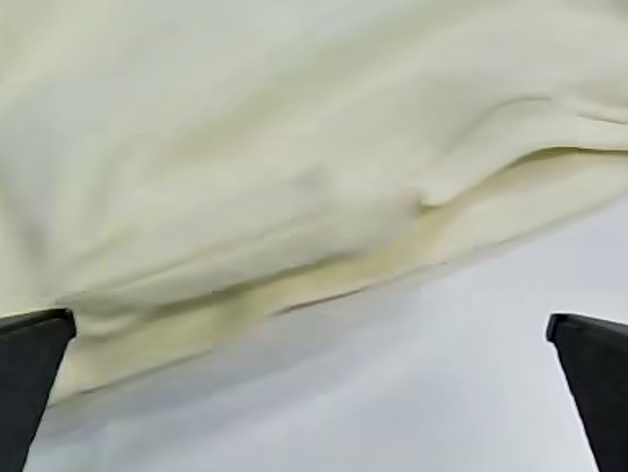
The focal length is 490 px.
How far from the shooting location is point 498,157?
0.523 feet

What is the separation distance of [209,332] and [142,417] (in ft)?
0.089

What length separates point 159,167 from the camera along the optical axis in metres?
0.141

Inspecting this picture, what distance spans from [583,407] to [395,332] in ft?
0.194

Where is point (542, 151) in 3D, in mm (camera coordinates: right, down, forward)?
(75, -27, 167)

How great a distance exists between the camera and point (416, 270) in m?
0.149

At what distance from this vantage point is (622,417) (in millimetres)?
75

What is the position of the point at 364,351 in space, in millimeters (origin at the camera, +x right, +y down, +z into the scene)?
(14, 32, 136)

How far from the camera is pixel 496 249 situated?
0.159 metres

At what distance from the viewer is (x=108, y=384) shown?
4.77 inches

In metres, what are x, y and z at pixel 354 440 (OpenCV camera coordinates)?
(0.011, 0.053, 0.124)

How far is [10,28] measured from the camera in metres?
0.176

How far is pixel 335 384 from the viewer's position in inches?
5.13

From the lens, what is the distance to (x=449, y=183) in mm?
156
